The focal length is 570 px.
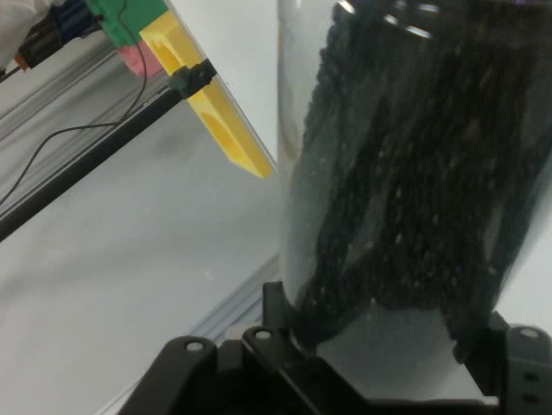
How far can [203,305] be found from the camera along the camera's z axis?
3.562 feet

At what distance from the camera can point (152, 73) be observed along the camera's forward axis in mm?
2066

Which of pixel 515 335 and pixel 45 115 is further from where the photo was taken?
pixel 45 115

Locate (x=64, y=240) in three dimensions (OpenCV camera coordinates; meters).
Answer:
(-0.528, 0.083, 1.443)

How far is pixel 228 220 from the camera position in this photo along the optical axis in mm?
1231

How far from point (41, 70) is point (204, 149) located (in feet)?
5.779

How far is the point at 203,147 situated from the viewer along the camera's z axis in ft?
4.858

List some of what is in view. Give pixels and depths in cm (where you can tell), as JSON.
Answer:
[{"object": "grains", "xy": [414, 196]}, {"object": "jar", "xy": [414, 147]}, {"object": "yellow bin", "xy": [217, 120], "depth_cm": 94.8}]

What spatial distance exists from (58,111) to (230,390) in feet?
8.778

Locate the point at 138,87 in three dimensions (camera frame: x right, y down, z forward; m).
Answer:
(-0.564, -0.493, 2.364)

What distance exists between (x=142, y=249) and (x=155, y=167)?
0.986 feet

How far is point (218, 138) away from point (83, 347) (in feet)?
1.648

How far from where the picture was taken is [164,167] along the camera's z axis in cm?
149.3

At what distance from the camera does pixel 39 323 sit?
4.116 ft

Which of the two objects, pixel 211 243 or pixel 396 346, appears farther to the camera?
pixel 211 243

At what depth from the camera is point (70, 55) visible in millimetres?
2919

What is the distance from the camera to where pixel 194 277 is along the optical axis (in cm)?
114.9
